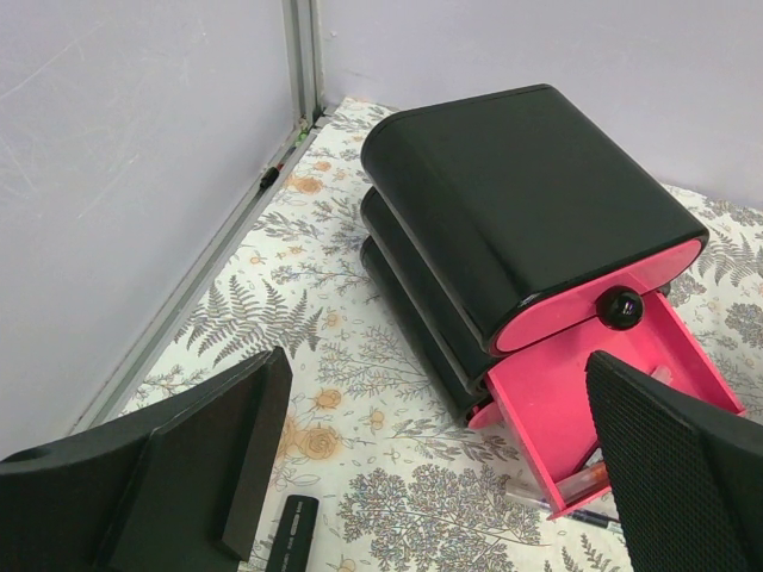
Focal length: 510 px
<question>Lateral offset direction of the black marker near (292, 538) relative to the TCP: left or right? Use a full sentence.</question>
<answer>Compared with the jaws, the black marker near (292, 538) is off to the left.</answer>
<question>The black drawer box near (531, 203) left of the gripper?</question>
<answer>No</answer>
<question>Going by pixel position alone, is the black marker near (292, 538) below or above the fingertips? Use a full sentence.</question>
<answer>In the photo, the black marker near (292, 538) is below the fingertips.</answer>
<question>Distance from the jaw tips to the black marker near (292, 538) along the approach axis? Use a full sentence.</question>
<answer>Along where the gripper points, the separation between its tips and the black marker near (292, 538) is 1.6 cm.</answer>
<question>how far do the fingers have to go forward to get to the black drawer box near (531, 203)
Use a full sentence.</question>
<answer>The along-axis distance from the fingertips to the black drawer box near (531, 203) works out to 18.7 cm.</answer>
